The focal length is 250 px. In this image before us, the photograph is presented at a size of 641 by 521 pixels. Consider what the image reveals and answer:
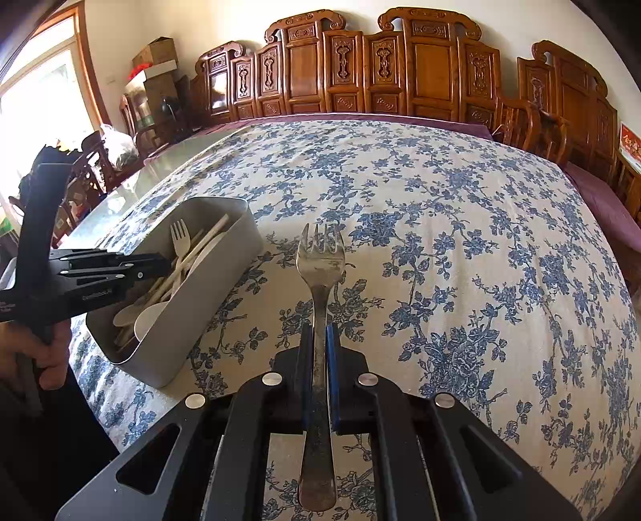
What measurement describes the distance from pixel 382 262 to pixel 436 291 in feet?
0.20

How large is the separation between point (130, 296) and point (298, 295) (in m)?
0.20

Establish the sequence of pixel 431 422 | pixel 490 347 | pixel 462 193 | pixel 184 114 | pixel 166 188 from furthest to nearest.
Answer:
pixel 184 114, pixel 166 188, pixel 462 193, pixel 490 347, pixel 431 422

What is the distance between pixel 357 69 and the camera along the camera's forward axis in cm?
95.1

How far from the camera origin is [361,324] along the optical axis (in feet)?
0.64

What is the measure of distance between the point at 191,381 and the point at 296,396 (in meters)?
0.15

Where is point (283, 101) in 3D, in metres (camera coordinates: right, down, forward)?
(-0.215, -1.017, 1.228)

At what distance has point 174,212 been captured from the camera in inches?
10.62

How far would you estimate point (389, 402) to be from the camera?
6.8 centimetres

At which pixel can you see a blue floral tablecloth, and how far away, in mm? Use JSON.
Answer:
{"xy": [461, 249], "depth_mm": 233}

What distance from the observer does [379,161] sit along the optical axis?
0.39 m

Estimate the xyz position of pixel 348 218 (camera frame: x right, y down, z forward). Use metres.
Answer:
(0.035, -0.063, 0.289)

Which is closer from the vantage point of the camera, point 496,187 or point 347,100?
point 496,187

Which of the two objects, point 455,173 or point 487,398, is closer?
point 487,398

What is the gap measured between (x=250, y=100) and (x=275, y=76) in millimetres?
250

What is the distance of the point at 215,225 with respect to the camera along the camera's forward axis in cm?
27.3

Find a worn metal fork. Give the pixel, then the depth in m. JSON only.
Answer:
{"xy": [321, 261], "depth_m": 0.156}

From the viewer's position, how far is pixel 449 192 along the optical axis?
0.30 m

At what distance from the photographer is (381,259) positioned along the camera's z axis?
0.24 metres
